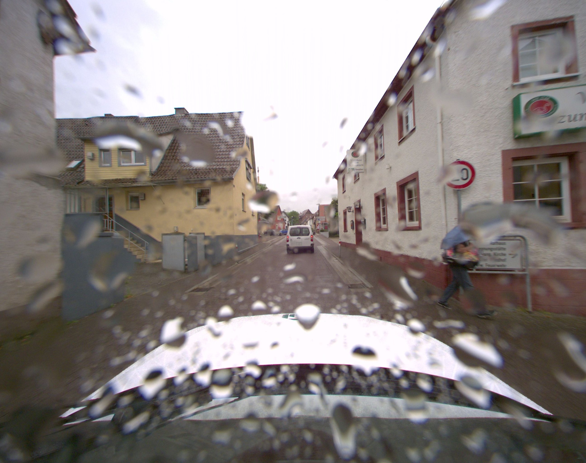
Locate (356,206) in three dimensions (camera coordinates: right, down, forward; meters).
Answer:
(3.08, -1.22, 11.38)

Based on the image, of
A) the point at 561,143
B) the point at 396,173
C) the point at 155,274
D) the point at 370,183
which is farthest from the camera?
the point at 370,183

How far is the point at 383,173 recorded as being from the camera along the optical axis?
335 inches

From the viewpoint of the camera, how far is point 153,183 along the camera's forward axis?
12193mm

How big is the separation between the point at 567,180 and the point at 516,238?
5.01ft

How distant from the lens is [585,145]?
13.8ft

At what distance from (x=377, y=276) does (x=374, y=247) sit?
3.23 metres

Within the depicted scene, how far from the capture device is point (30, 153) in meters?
3.35

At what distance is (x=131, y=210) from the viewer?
12619mm

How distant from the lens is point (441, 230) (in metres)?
4.59

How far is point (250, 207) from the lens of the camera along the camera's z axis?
17418 millimetres

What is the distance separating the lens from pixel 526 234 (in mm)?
4352

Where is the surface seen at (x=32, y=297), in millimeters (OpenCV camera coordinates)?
(-4006, 1012, 3321)

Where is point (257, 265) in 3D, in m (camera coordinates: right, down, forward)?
(-1.80, 1.59, 9.99)

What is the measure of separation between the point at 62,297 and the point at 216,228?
907 centimetres

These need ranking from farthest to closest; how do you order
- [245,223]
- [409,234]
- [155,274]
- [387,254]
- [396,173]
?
[245,223] → [155,274] → [387,254] → [396,173] → [409,234]

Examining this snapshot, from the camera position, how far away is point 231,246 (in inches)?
417

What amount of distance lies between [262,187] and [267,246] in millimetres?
18502

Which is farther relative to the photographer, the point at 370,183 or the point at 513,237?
the point at 370,183

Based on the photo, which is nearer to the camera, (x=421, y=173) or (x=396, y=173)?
(x=421, y=173)

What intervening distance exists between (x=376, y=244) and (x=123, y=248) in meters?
8.69

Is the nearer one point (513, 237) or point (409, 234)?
point (513, 237)

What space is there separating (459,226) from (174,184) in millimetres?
13452
